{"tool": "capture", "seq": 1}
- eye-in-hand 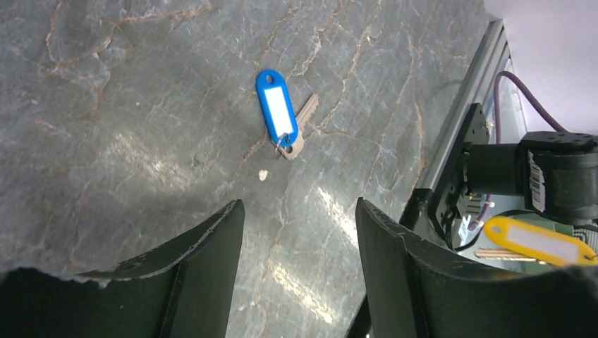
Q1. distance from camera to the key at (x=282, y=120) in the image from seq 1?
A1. That's 19.2 cm.

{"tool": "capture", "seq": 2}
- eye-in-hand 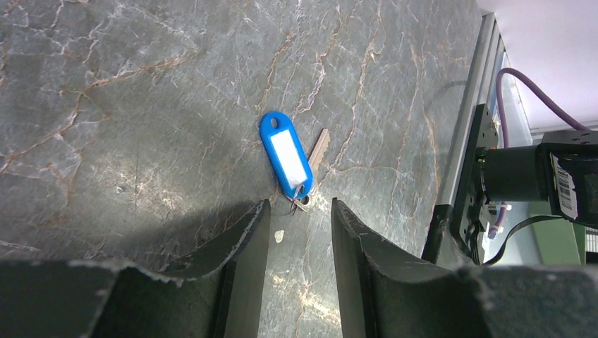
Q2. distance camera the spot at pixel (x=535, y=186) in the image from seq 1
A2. 31.1 cm or so.

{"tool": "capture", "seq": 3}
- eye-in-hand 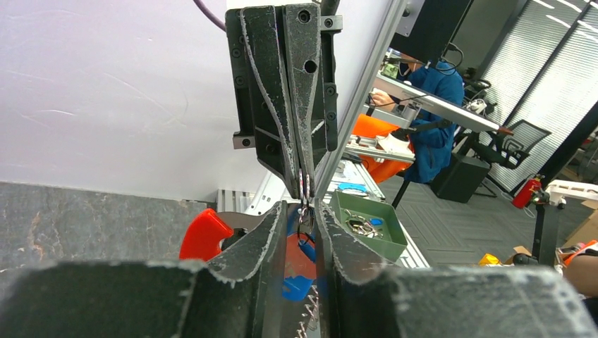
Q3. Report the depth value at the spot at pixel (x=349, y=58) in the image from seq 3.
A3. Maybe 73.4 cm.

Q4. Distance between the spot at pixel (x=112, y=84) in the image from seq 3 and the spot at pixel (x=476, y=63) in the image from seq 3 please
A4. Estimated: 475.9 cm.

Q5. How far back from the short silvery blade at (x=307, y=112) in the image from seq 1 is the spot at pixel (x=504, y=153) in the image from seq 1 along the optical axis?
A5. That's about 13.2 cm.

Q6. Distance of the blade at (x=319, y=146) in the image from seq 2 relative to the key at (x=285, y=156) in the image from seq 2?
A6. Estimated: 3.1 cm.

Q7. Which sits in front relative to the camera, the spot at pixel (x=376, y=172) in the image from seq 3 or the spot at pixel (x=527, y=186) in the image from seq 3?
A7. The spot at pixel (x=376, y=172) in the image from seq 3 is in front.

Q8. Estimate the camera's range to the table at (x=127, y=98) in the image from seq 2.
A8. Estimated at 11.4 cm.

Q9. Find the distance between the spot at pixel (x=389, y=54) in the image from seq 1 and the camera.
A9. Around 28.2 cm.

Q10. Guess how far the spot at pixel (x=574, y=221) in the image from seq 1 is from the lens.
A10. Looks like 29.2 cm.

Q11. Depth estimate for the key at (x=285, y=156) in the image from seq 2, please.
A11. 16.0 cm or so.

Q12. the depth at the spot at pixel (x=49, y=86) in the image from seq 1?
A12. Somewhere near 11.8 cm.

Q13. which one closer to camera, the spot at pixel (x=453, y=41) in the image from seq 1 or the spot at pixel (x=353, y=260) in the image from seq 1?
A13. Should be the spot at pixel (x=353, y=260) in the image from seq 1.

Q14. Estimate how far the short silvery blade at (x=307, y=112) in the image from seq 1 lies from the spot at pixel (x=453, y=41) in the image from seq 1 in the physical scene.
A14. That's roughly 28.2 cm.

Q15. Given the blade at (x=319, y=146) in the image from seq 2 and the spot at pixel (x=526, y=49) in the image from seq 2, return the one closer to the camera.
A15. The blade at (x=319, y=146) in the image from seq 2 is closest.

